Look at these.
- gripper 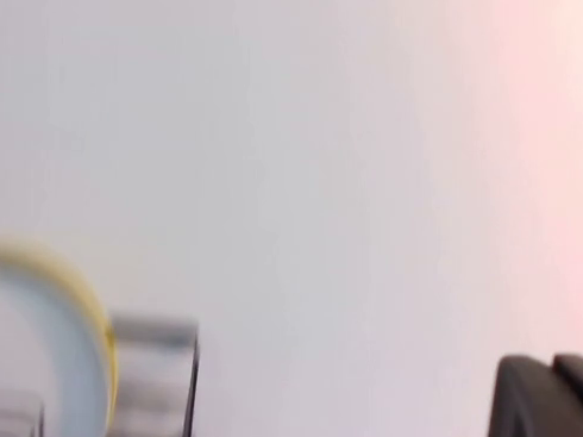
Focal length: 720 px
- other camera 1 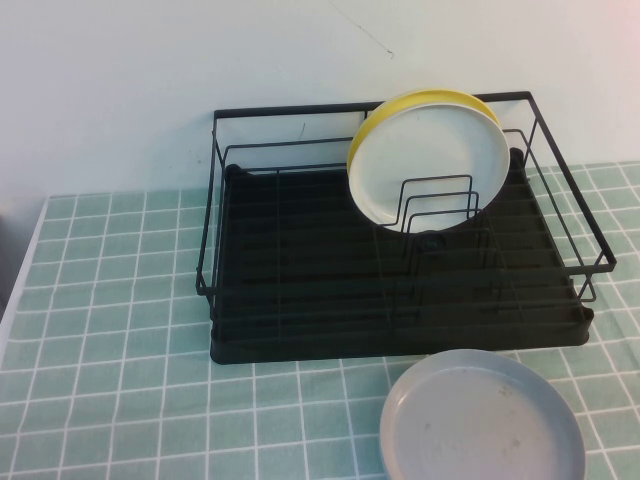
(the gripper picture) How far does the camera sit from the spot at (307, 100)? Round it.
62 cm
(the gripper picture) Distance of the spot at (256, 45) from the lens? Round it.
62 cm
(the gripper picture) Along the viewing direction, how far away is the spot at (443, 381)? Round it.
61 cm
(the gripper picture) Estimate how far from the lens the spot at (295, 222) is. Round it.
61 cm
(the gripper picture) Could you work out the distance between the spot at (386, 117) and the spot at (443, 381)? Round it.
23 cm
